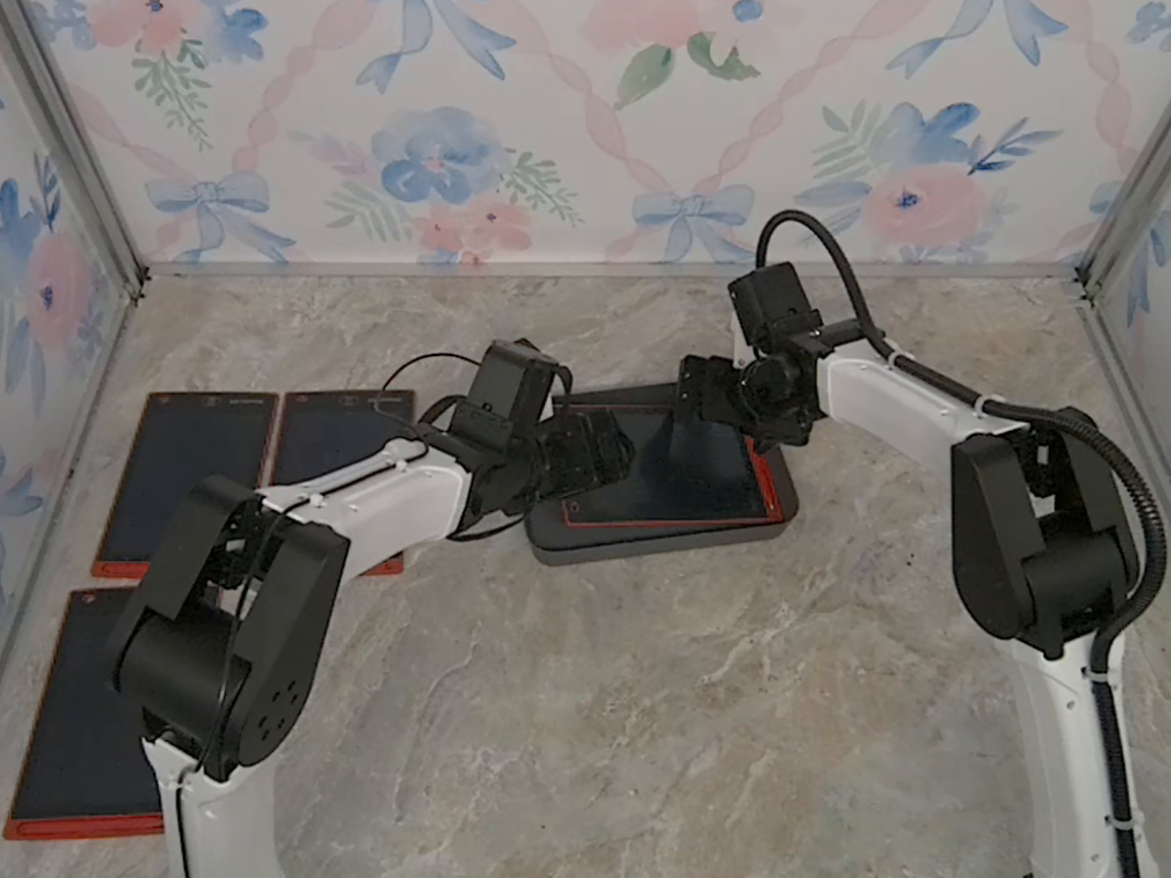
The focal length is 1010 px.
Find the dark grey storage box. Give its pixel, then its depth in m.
(544, 530), 0.990 m
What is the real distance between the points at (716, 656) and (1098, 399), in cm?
54.7
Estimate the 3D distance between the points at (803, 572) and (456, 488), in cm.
43.8
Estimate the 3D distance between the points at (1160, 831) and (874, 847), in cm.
23.9
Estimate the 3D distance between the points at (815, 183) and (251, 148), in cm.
64.2
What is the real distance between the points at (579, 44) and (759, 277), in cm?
33.4
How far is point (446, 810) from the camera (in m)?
0.84
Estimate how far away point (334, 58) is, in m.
1.04
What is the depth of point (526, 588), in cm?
96.7
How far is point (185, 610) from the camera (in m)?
0.52
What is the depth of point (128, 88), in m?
1.06
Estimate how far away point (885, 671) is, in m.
0.92
